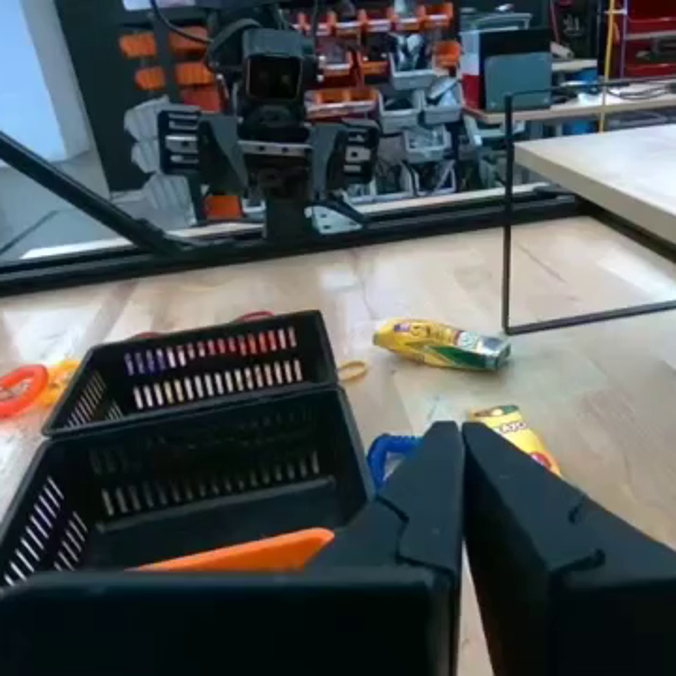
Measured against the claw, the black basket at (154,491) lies left.
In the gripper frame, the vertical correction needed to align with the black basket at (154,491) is 5 inches down.
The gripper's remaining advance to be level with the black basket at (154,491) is 7 inches.
